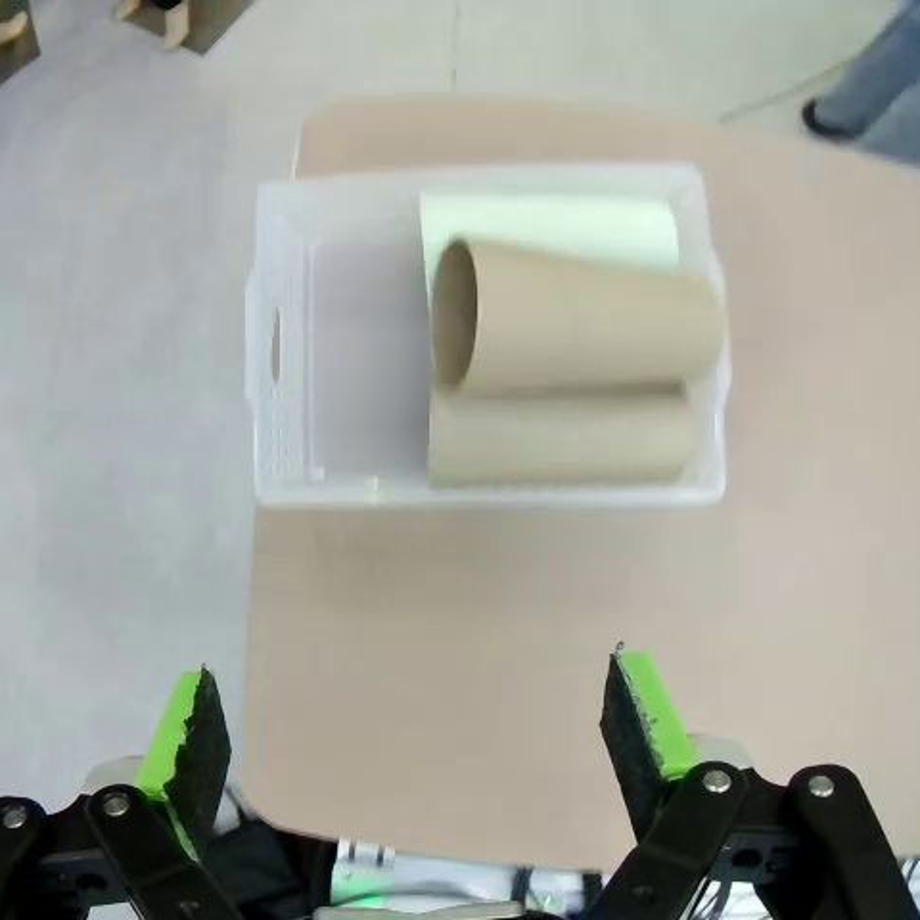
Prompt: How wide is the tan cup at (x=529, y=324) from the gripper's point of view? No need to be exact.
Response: It measures about 0.07 m.

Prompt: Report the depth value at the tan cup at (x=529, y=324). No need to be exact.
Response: It's 0.33 m away.

